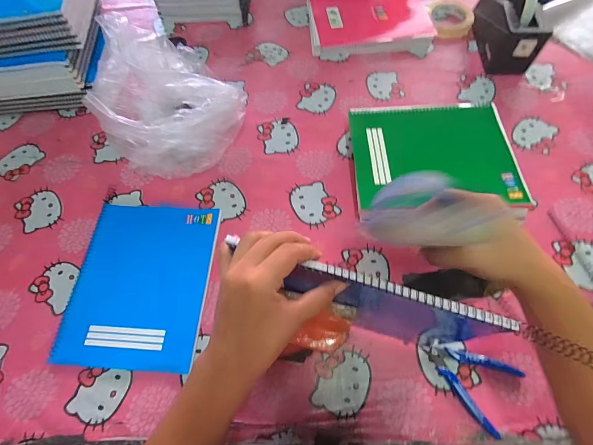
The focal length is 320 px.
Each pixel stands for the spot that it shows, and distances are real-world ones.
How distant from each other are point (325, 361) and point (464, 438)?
0.183 m

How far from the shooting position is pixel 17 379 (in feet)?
1.425

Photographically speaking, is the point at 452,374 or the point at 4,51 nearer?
the point at 452,374

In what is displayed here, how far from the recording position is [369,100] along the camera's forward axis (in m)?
0.652

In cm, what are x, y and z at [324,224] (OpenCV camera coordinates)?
(4.5, 0.3, 52.9)

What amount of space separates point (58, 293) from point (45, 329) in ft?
0.178

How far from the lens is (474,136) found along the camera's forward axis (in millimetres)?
533

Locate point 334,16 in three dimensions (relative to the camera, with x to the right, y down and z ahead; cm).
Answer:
(8.7, -46.8, 73.8)

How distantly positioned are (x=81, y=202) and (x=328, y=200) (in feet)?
1.410

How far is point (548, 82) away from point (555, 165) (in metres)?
0.210

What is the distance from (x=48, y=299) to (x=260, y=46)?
2.132 feet

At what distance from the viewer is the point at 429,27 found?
714mm

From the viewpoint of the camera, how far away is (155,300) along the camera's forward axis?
0.492 metres

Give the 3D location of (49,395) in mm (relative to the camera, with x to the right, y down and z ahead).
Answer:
(-328, 230, 423)

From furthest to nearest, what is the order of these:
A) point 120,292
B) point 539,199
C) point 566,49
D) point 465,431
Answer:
point 566,49
point 539,199
point 120,292
point 465,431

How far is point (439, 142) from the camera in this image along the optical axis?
1.768 feet

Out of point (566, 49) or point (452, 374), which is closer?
point (452, 374)

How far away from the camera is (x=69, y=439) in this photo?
1.333 ft

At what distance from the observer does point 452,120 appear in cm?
54.3

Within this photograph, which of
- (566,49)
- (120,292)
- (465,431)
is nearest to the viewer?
(465,431)

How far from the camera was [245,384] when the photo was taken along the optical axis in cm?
24.5

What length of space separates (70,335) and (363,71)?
708 mm

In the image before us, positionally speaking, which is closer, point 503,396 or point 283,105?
point 503,396
